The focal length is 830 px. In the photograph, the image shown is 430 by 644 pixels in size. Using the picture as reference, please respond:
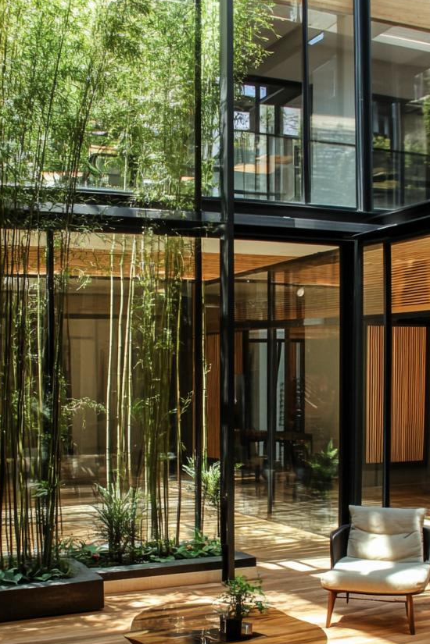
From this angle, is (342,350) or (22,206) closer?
(22,206)

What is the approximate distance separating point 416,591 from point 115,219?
3613 millimetres

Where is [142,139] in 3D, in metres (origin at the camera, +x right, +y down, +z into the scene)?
(-0.58, -1.47, 6.84)

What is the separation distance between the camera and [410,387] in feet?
25.6

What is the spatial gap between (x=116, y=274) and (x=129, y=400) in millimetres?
1038

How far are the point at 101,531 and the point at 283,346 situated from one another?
8.63 feet

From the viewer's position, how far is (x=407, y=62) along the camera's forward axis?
8.03 m

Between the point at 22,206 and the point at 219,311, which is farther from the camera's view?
the point at 219,311

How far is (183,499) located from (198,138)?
3.06 metres

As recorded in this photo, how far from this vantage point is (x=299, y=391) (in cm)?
818

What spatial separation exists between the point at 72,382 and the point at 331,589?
8.57 feet

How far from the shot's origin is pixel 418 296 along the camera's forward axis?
7.78 meters

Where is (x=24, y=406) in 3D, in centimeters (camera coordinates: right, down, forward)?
(-142, 63, 615)

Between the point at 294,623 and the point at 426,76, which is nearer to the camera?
the point at 294,623

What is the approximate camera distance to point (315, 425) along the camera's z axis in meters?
8.18

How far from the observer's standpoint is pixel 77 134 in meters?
6.38

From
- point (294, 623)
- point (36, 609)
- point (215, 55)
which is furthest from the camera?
point (215, 55)

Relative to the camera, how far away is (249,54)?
24.6 ft

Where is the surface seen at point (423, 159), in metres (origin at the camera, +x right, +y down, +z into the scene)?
(1.93, -1.50, 7.95)

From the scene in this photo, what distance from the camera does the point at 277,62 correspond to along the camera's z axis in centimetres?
781

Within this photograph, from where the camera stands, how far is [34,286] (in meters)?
6.32

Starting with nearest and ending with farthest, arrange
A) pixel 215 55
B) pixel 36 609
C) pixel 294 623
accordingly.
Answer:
pixel 294 623
pixel 36 609
pixel 215 55

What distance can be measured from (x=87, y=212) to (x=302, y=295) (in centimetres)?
254
